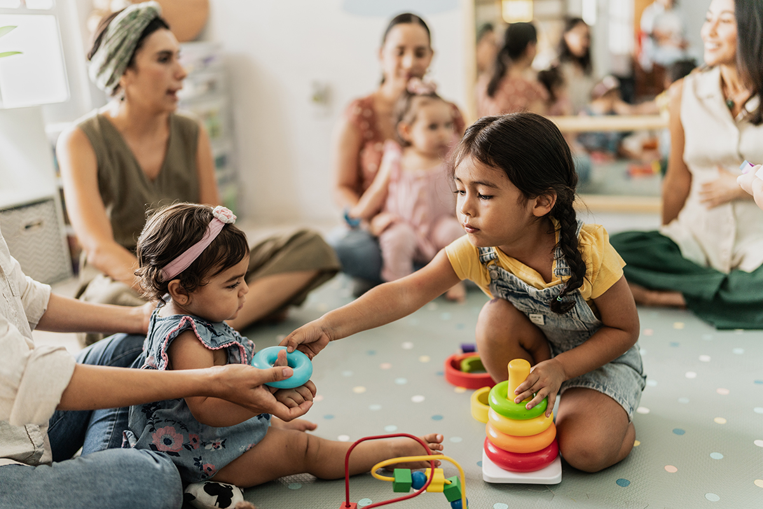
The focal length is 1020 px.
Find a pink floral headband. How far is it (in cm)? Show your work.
Pixel: (199, 245)
Edges: (164, 280), (229, 210)
Size in pixels = √((229 - 164)² + (280 - 210)²) = 96 px
True size ≈ 15.0 cm
Distance = focal length × true size / size in pixels = 1020 × 15.0 / 96 = 159.4 cm
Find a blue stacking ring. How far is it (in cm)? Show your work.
Pixel: (292, 362)
Edges: (254, 355), (311, 375)
Size in pixels = √((311 - 254)² + (375 - 355)²) = 60 px
True size ≈ 9.6 cm
Distance = focal length × true size / size in pixels = 1020 × 9.6 / 60 = 163.2 cm
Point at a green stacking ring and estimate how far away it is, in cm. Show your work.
Pixel: (512, 406)
Edges: (488, 396), (540, 413)
Size in pixels = √((540 - 488)² + (413 - 396)²) = 55 px
True size ≈ 9.2 cm
Distance = focal length × true size / size in pixels = 1020 × 9.2 / 55 = 170.6 cm
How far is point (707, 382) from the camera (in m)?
2.057
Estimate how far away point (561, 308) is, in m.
1.757
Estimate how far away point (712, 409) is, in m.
1.944
